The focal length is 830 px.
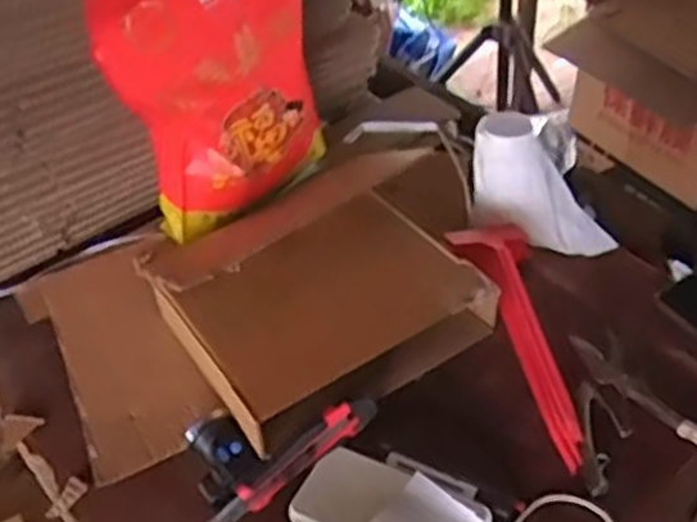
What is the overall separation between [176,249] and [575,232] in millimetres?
478

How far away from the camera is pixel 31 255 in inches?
39.41

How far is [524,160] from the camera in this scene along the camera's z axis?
3.095 feet

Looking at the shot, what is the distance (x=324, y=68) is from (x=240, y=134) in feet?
1.05

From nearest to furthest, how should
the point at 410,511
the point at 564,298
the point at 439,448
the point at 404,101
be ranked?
the point at 410,511 < the point at 439,448 < the point at 564,298 < the point at 404,101

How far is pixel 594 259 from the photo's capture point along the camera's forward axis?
38.43 inches

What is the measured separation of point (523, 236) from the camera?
3.255ft

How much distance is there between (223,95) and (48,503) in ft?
1.43

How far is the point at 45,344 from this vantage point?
920 mm

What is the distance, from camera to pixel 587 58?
1825mm

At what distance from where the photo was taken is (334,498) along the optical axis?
2.407 feet

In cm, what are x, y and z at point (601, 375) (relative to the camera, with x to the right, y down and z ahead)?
(25.9, 11.7, 83.4)

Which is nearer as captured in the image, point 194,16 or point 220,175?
point 194,16

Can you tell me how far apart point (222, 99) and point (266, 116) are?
0.06 m

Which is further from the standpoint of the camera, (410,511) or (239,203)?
(239,203)

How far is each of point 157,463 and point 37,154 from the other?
374 mm

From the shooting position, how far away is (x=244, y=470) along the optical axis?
756 mm

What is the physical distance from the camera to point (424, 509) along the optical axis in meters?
0.71

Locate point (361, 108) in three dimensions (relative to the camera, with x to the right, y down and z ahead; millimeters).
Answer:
(20, -231, 1244)

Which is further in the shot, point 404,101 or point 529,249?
point 404,101

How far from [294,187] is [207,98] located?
0.24m

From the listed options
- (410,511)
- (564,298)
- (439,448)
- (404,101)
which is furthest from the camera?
(404,101)

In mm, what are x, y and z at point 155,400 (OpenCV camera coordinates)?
(-190, 139, 858)
